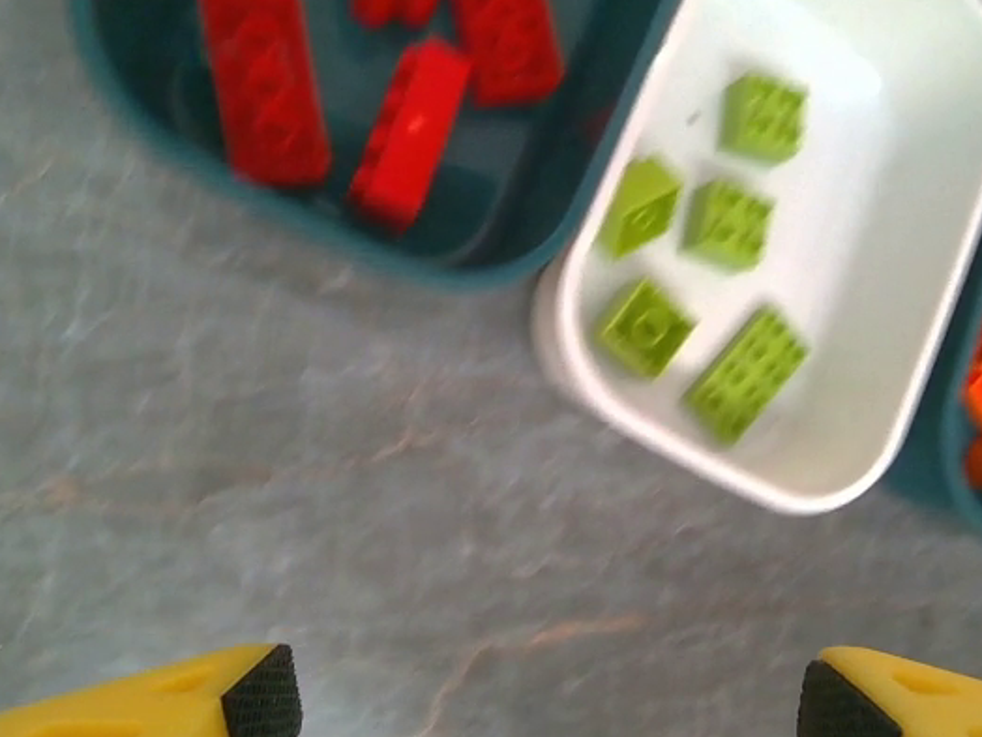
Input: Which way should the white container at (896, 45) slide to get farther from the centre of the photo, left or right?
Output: right
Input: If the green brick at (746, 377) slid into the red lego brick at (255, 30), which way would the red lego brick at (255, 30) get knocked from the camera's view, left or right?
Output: left
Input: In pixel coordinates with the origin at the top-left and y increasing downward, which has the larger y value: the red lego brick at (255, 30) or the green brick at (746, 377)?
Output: the green brick
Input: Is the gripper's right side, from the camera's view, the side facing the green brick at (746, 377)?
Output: yes
